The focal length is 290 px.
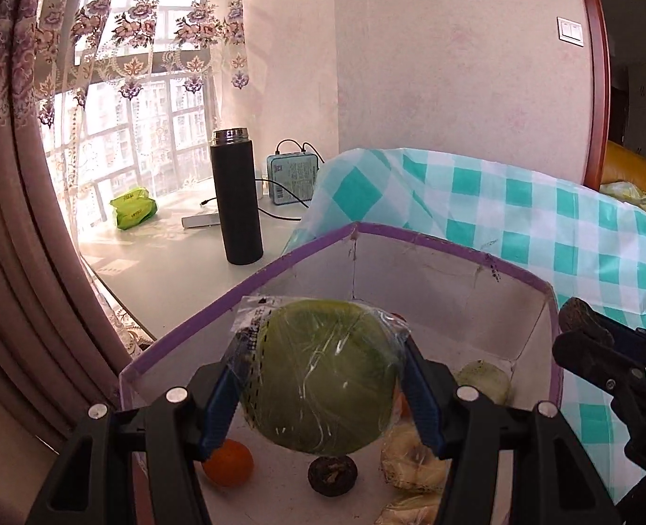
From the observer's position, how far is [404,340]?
0.108m

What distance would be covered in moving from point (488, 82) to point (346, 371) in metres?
0.974

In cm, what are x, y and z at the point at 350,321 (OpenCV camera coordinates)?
(1.0, 2.1, 10.5)

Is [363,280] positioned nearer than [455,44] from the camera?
Yes

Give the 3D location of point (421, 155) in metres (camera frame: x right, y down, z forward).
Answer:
(0.205, -0.224, 0.551)

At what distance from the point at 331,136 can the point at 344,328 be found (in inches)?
32.11

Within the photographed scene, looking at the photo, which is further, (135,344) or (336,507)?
(135,344)

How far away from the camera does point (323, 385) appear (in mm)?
92

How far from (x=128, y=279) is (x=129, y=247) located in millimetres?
156

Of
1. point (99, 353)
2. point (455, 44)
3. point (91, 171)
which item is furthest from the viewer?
point (91, 171)

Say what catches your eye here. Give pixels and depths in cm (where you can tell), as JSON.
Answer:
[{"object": "open purple box", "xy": [445, 246], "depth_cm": 29.9}, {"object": "blue tin", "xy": [289, 182], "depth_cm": 70.0}, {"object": "black flask", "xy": [235, 196], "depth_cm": 41.1}, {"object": "teal-and-white checked cloth", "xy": [583, 247]}, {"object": "green packet", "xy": [133, 205], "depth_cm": 65.1}, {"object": "dark brown fruit", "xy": [332, 473], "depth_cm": 18.2}]

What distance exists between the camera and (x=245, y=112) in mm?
933

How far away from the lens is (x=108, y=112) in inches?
23.25

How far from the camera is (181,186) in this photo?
1.085 metres

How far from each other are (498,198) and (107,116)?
40.46 inches

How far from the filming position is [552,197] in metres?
0.425

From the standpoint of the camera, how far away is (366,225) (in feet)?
1.108

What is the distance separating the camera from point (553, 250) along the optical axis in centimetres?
41.4
